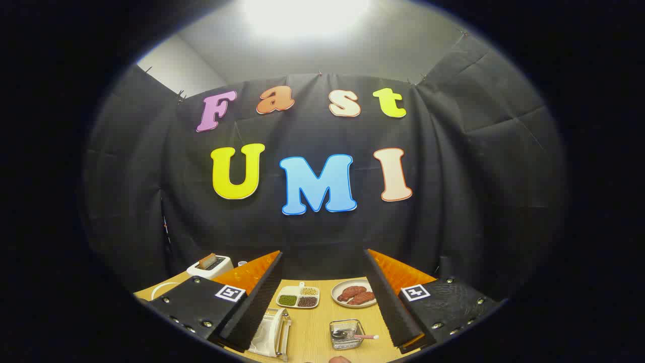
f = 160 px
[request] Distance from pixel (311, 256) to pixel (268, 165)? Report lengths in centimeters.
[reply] ~50.4cm.
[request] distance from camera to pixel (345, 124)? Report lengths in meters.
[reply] ~0.729m.
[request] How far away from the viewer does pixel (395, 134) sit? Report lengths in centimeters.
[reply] ~74.3cm.
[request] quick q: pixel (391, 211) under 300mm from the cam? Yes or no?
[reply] No.
